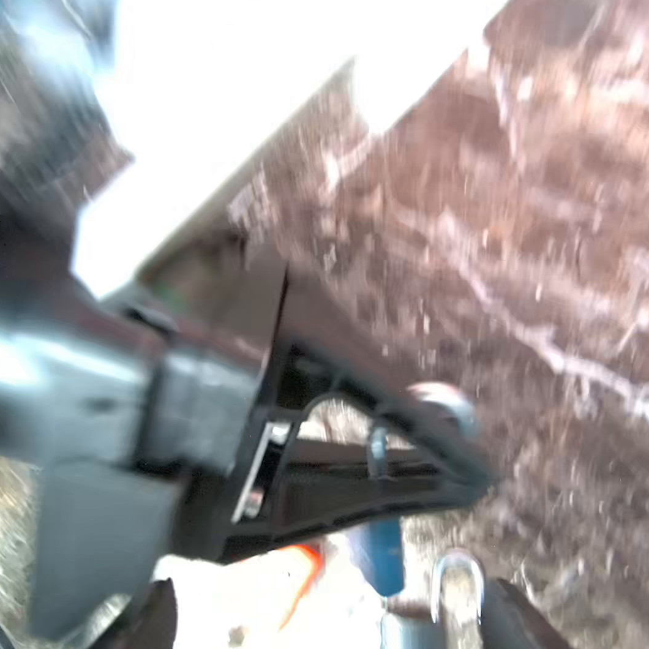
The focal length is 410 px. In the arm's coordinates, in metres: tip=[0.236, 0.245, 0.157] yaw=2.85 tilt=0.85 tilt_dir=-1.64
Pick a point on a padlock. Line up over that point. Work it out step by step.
Padlock: pixel (414, 648)
Spot straight below the gripper: (385, 559)
Error right in the picture ≈ 0.013 m
Error up in the picture ≈ -0.036 m
Picture right, in the arm's axes = (cos(yaw), sin(yaw)) = (cos(2.85), sin(2.85)) = (-0.958, 0.287)
Picture up, in the arm's axes = (-sin(yaw), cos(yaw)) = (-0.287, -0.958)
Move = error right × picture right + error up × picture up = 0.013 × (-0.958, 0.287) + (-0.036) × (-0.287, -0.958) = (-0.002, 0.038) m
Target = tip + move = (0.236, 0.245) + (-0.002, 0.038) = (0.234, 0.283) m
Distance to move = √((-0.002)² + 0.038²) = 0.038 m
Already lined up (within 0.02 m)? 0.038 ≥ 0.02, so no
